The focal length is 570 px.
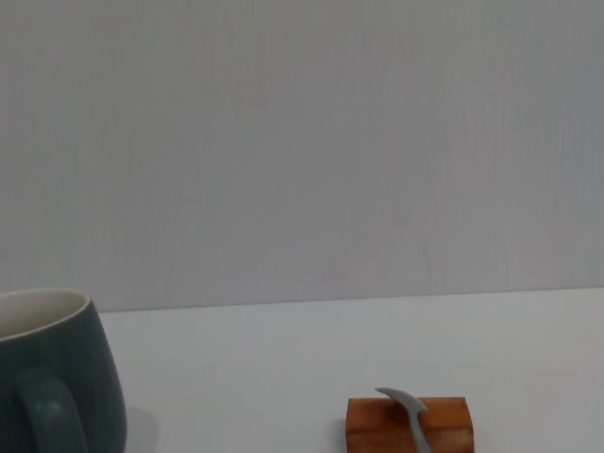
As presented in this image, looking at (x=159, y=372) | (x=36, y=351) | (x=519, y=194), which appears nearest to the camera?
(x=36, y=351)

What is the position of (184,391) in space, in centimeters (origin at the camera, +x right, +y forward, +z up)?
(-7.8, 36.3, -10.3)

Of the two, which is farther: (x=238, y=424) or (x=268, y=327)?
(x=268, y=327)

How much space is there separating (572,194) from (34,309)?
0.405 metres

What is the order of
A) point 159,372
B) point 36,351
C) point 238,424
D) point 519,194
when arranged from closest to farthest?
point 36,351 → point 238,424 → point 159,372 → point 519,194

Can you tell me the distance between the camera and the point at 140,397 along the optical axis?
36.1cm

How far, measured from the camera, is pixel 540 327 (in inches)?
16.49

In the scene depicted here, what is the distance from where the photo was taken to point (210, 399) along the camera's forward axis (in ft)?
1.146

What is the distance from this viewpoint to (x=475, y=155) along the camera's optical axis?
18.52 inches

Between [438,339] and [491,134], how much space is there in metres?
0.174

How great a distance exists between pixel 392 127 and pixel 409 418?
0.257 metres

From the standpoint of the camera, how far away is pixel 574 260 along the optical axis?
1.599 feet

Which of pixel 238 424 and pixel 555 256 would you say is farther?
pixel 555 256

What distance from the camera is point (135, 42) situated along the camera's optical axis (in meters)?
0.461

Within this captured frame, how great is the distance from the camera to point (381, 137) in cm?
47.0

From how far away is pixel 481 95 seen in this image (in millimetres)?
458

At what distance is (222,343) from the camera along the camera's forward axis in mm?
436

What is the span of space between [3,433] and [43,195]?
0.317m

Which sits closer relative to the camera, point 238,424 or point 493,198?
point 238,424

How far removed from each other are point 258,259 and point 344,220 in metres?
0.084

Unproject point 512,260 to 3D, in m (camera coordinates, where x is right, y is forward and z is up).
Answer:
(0.175, 0.491, -0.028)

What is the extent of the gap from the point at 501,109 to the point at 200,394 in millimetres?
315

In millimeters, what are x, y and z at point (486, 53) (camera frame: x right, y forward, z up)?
(139, 449, 136)
